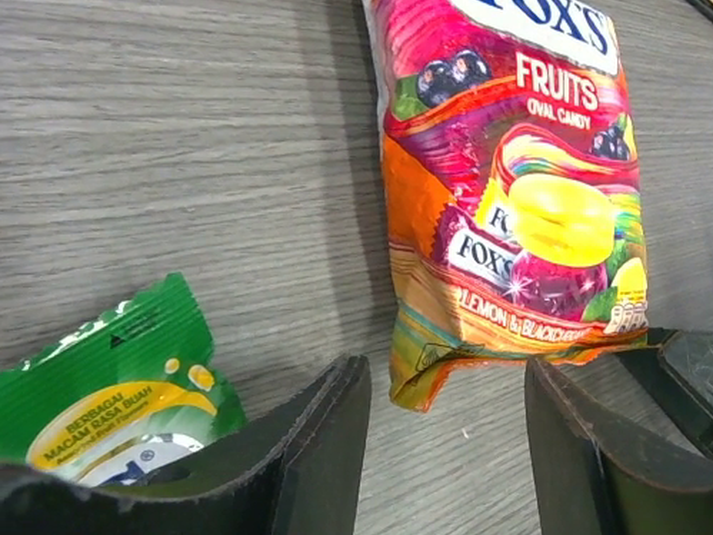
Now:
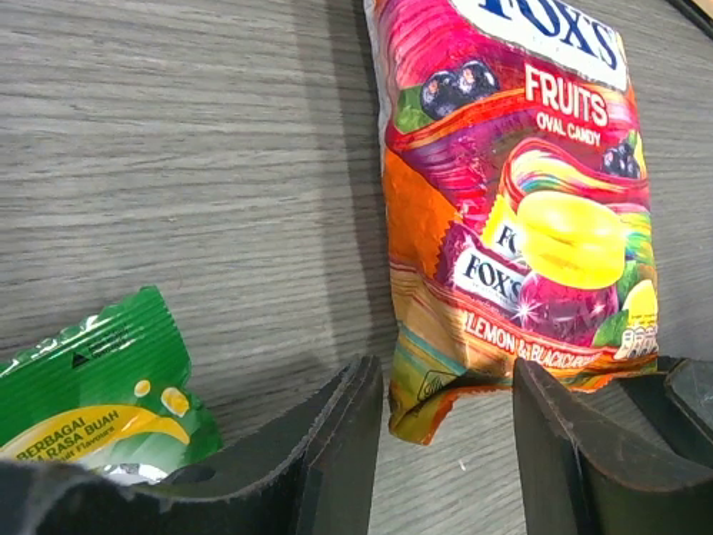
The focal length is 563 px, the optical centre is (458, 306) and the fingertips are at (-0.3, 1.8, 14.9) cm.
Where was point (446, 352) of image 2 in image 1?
[442, 326]
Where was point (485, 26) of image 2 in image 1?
[477, 16]
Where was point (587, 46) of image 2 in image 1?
[578, 32]
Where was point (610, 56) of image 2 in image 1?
[601, 41]
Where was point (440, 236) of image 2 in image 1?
[436, 218]
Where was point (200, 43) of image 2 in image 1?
[209, 42]
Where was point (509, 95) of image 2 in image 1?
[500, 82]
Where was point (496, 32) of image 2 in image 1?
[488, 21]
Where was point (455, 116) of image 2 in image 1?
[449, 104]
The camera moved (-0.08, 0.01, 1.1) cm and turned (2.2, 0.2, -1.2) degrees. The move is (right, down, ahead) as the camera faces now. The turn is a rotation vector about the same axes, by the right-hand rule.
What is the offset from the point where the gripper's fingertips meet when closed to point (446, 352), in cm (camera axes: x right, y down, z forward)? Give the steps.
Same point in image 1: (442, 326)
Lens distortion: small
With the camera's turn undone = (442, 326) rotated by (-2.2, -0.2, 1.2) degrees = (439, 347)
Parallax in x = 439 - 446 = -7 px, too small to triangulate
Estimated depth ≈ 14.3 cm
Right of the camera = (x - centre x) · depth / focal length = (446 - 458) · 14.3 / 563 = -0.3 cm
Down from the camera = (y - centre y) · depth / focal length = (352 - 306) · 14.3 / 563 = 1.2 cm
From the fingertips = (right, down, depth) - fingertips = (-0.3, 1.2, 14.3) - (-0.3, 1.8, 14.9) = (0.0, -0.6, -0.6) cm
Between the fingers? yes
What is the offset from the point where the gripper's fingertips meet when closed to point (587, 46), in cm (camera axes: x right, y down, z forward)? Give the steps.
Same point in image 1: (578, 32)
Lens distortion: small
With the camera's turn undone = (578, 32) rotated by (-2.2, -0.2, 1.2) degrees = (579, 61)
Parallax in y = 61 - 46 = 15 px
Pixels from centre = 61 - 306 = -245 px
Depth = (focal length · move down - pixels from centre · move ahead) / parallax = (563 · 0.01 - (-245) · 1.1) / 15 = (5.63 - (-269.5)) / 15 = 275.13 / 15 = 18.3 cm
Right of the camera = (x - centre x) · depth / focal length = (587 - 458) · 18.3 / 563 = 4.2 cm
Down from the camera = (y - centre y) · depth / focal length = (46 - 306) · 18.3 / 563 = -8.5 cm
From the fingertips = (right, down, depth) - fingertips = (4.2, -8.5, 18.3) - (-0.3, 1.8, 14.9) = (4.5, -10.3, 3.4) cm
Between the fingers? no
